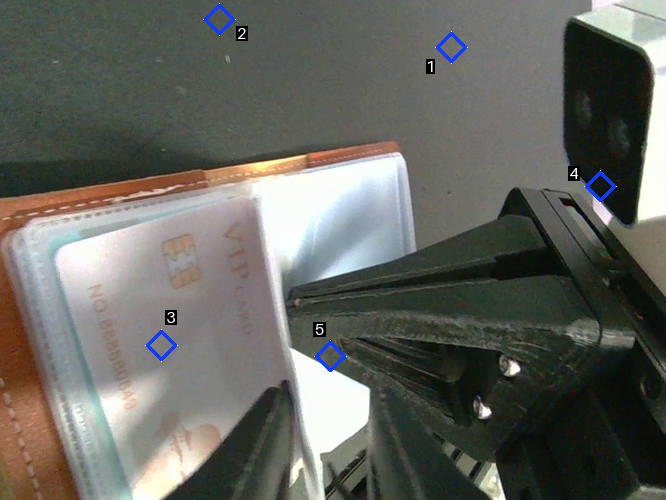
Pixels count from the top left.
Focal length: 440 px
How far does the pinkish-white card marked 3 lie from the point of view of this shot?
0.100 meters
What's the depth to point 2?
0.122 meters
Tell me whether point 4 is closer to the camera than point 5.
yes
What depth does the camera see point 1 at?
0.232 meters
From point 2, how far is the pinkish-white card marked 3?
0.090 meters
